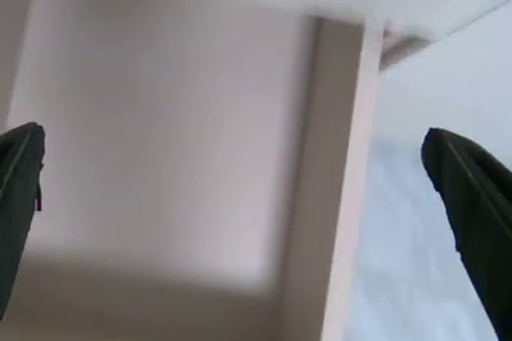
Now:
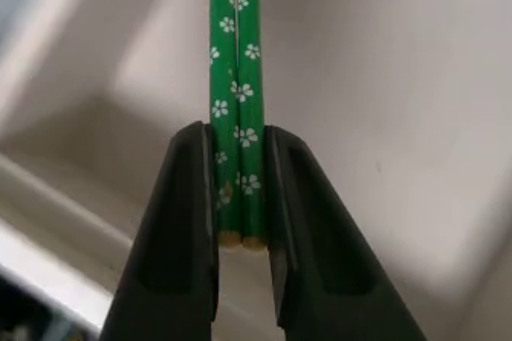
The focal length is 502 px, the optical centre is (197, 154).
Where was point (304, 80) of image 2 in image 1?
[126, 192]
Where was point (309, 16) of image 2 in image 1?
[111, 149]
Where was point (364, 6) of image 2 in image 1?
[145, 130]
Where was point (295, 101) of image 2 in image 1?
[125, 209]
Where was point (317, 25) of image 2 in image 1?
[119, 153]
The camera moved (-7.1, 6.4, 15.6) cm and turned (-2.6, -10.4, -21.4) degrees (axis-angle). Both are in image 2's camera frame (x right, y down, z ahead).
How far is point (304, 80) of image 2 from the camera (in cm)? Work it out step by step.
In image 1: (126, 192)
Lens distortion: small
Corrected for the turn = (126, 192) rotated by (2.6, 10.4, 21.4) degrees = (211, 158)
Parallax in x = 211 − 304 = -93 px
Pixels from centre = 211 − 197 = 14 px
Depth = (focal length × move right − pixels from centre × move ahead) / parallax = (502 × (-7.1) − 14 × 15.6) / (-93) = (-3564.2 − 218.4) / (-93) = -3782.6 / (-93) = 40.7 cm
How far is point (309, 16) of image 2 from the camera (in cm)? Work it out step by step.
In image 1: (111, 149)
Lens distortion: small
Corrected for the turn = (111, 149) rotated by (2.6, 10.4, 21.4) degrees = (213, 113)
Parallax in y = 113 − 16 = 97 px
Pixels from centre = 113 − 154 = -41 px
Depth = (focal length × move down − pixels from centre × move ahead) / parallax = (502 × 6.4 − (-41) × 15.6) / 97 = (3212.8 − (-639.6)) / 97 = 3852.4 / 97 = 39.7 cm
